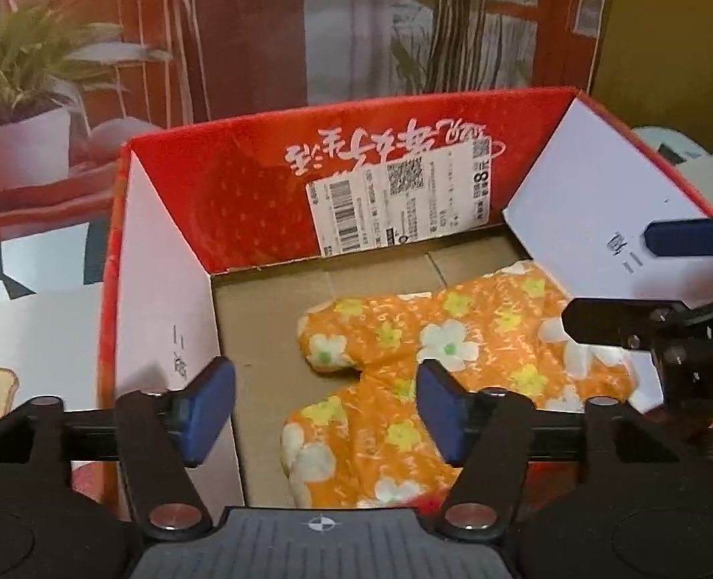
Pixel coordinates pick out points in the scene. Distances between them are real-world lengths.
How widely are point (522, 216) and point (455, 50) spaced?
0.867ft

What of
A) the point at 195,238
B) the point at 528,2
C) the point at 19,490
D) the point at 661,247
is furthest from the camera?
the point at 528,2

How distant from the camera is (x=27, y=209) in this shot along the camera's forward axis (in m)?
0.453

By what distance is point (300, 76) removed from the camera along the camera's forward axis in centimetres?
46.4

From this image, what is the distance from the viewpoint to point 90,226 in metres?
0.377

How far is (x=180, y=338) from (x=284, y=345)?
76mm

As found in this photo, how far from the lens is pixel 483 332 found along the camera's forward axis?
26.9cm

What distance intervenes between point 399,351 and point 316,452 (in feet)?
0.234

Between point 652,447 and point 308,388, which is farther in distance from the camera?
point 308,388

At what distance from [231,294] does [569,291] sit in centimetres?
21.0

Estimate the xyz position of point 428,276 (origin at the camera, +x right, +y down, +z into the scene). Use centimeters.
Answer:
(4.7, -0.8, 32.5)

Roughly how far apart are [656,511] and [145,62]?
48.0 centimetres

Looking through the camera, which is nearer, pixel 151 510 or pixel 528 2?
pixel 151 510

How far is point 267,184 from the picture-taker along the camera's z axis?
27.5 cm

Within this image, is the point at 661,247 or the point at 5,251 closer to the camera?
the point at 661,247

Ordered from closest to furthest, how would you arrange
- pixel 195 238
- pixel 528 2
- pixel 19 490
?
pixel 19 490
pixel 195 238
pixel 528 2

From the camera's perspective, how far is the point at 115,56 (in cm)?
38.4

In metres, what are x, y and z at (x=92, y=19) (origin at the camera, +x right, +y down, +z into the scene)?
(-0.231, -0.234, 0.352)

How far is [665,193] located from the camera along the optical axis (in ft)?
0.776

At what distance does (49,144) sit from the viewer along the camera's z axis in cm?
41.6

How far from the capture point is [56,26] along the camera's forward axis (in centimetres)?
34.2

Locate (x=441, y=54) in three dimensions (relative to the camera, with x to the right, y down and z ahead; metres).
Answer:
(0.094, -0.250, 0.493)

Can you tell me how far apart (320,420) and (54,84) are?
1.275ft
